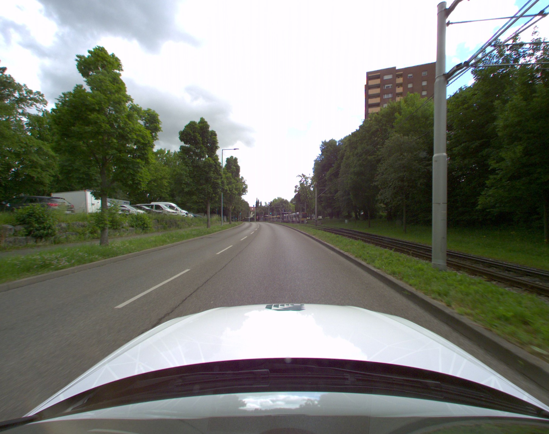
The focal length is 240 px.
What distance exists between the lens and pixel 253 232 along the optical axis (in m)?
23.3

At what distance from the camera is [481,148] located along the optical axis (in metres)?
17.1

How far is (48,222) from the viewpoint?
449 inches

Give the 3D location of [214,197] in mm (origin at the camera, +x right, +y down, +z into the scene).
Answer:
(-6005, -1907, 24056)

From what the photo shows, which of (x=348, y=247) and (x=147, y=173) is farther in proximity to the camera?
(x=147, y=173)

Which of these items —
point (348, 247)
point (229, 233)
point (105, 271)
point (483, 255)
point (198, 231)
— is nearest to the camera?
point (105, 271)

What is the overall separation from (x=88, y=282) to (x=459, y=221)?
1071 inches

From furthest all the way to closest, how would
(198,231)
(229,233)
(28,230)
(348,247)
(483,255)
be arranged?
(229,233) > (198,231) > (28,230) > (483,255) > (348,247)

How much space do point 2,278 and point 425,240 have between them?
1914 centimetres

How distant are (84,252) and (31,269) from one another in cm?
205

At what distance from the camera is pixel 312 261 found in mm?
7752

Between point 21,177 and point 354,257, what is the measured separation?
3511 centimetres

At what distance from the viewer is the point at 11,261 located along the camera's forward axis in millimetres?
6615

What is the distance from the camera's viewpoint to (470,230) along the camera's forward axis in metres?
20.0

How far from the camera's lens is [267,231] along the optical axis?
24237 mm

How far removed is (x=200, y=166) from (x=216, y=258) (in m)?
16.3

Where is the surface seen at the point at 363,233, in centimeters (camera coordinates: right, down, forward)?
(905, 164, 2391)

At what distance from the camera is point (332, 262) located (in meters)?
7.53

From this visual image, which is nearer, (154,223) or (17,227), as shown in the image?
(17,227)

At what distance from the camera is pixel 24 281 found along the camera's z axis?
18.9 feet

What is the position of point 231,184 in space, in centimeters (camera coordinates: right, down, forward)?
(-643, -473, 3559)

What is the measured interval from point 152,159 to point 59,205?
7199 mm
